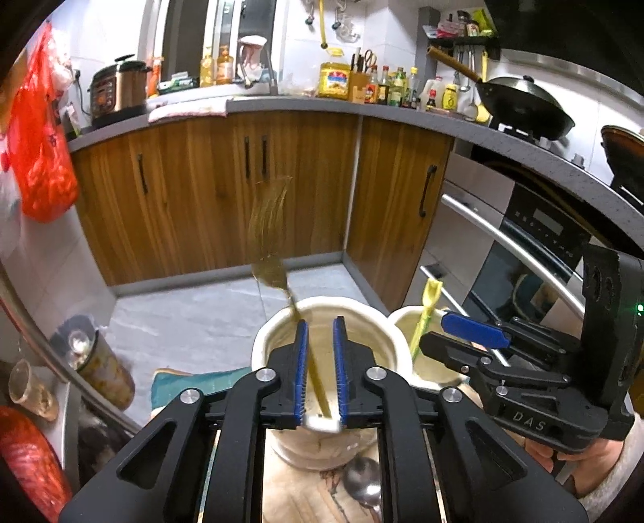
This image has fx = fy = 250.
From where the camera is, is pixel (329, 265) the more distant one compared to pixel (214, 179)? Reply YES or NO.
YES

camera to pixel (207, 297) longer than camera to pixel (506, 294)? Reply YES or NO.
YES

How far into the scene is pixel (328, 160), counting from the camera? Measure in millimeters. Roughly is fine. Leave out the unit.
913

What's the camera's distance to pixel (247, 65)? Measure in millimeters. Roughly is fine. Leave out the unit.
819

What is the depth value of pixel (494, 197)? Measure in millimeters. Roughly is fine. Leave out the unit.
413

